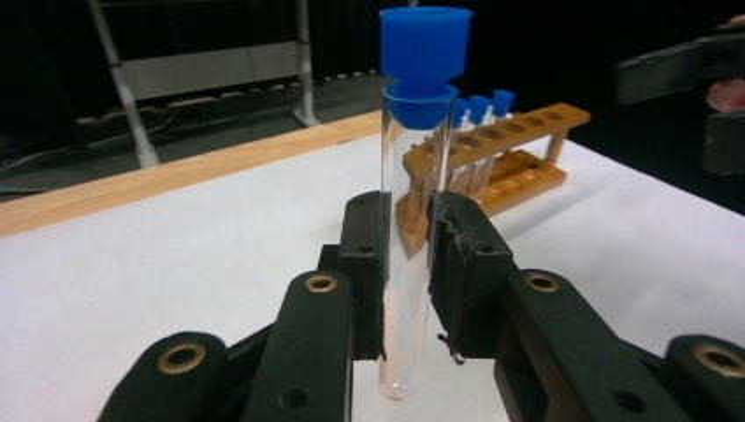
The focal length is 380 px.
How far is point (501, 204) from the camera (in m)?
0.39
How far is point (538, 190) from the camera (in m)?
0.42
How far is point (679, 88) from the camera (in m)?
0.22
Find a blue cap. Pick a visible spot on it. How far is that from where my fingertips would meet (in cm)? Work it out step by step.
Where the fingertips would meet: pixel (405, 237), depth ≈ 11.4 cm
Blue cap: pixel (422, 30), depth ≈ 5.6 cm
Ahead = object depth - fingertip depth = 5.6 - 11.4 = -5.8 cm
Right of the fingertips ≈ -0.2 cm
Down from the fingertips ≈ -3.4 cm
Distance = √(ahead² + right² + down²) = √((-5.8)² + (-0.2)² + (-3.4)²) = 6.7 cm
